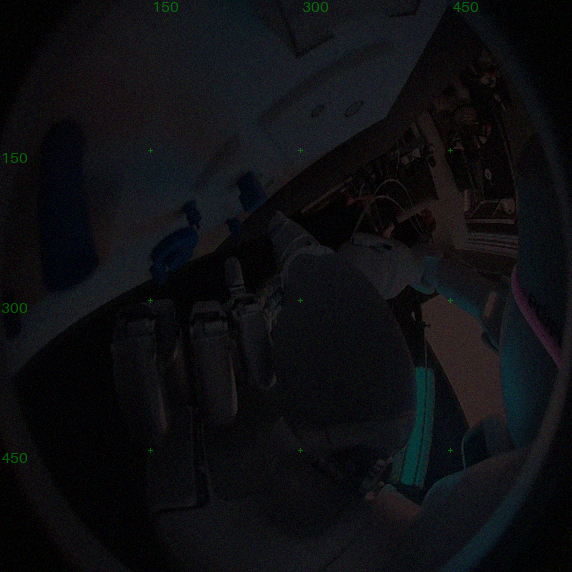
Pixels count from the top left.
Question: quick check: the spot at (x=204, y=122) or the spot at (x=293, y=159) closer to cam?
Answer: The spot at (x=204, y=122) is closer to the camera.

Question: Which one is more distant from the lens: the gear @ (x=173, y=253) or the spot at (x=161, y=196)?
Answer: The gear @ (x=173, y=253) is more distant.

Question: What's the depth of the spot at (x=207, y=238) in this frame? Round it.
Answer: Estimated at 25 cm.

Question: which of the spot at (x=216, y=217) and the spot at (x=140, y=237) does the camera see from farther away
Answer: The spot at (x=216, y=217) is more distant.

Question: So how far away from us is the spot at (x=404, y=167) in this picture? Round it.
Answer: It's 96 cm away.

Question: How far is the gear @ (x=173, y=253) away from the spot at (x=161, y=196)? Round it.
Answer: ~9 cm

